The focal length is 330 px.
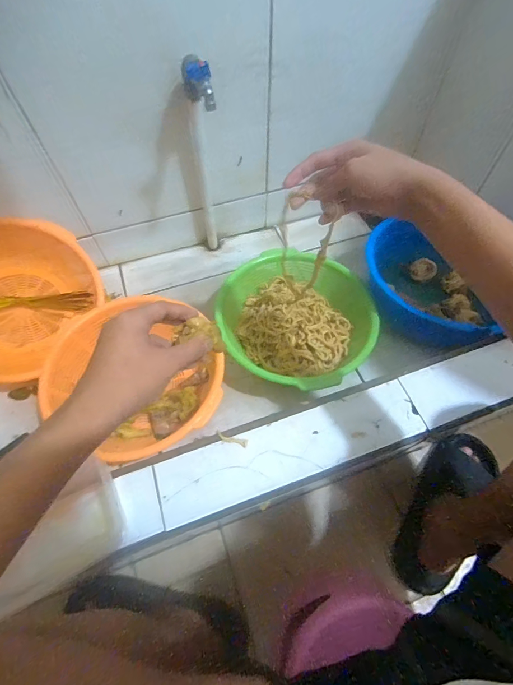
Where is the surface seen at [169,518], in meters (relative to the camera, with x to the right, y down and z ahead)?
(-0.116, 0.234, 0.446)

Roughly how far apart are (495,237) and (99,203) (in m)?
0.665

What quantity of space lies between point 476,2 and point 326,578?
3.441ft

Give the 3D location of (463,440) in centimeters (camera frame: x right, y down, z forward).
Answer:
(41.1, 19.4, 66.5)

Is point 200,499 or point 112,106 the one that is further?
point 112,106

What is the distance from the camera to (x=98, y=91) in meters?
0.526

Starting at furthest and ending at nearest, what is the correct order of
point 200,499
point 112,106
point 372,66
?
point 372,66 > point 112,106 > point 200,499

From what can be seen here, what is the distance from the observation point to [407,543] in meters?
0.618

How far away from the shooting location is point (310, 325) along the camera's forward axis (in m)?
0.639

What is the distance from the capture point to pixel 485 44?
0.607 metres

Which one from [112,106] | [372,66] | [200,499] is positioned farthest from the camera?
[372,66]

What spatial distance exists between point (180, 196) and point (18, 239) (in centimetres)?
32.4

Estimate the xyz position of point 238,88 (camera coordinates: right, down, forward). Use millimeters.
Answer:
(-30, -436, 576)

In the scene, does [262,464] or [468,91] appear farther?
[468,91]

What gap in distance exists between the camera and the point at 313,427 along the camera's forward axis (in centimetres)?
50.4

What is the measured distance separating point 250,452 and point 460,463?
0.443 meters

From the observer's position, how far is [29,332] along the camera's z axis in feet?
2.217

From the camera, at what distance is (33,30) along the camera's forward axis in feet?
1.459

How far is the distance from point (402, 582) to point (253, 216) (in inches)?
31.88

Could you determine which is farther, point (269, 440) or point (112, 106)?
point (112, 106)

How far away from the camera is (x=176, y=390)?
2.054ft

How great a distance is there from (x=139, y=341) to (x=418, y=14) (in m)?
0.792

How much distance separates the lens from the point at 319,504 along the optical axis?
65.1 cm
